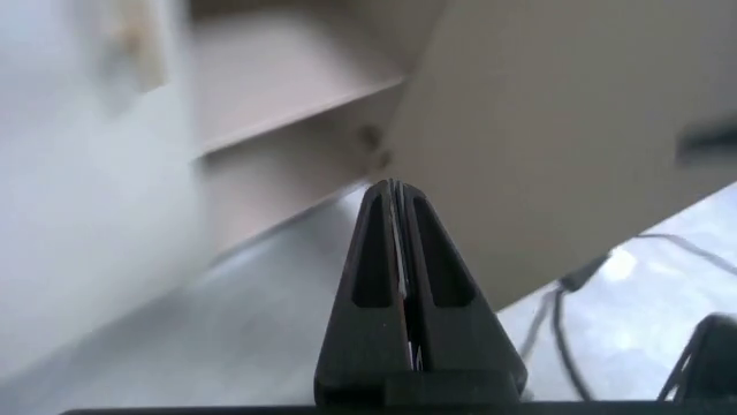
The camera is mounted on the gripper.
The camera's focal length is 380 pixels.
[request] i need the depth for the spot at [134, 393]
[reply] 23.1 in
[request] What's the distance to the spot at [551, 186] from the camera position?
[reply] 21.7 in
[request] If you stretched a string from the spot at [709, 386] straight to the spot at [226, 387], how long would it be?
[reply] 26.4 in
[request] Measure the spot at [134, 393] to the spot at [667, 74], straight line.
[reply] 33.3 in
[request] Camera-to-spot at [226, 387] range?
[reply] 25.1 in
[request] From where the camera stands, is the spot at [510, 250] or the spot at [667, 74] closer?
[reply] the spot at [667, 74]
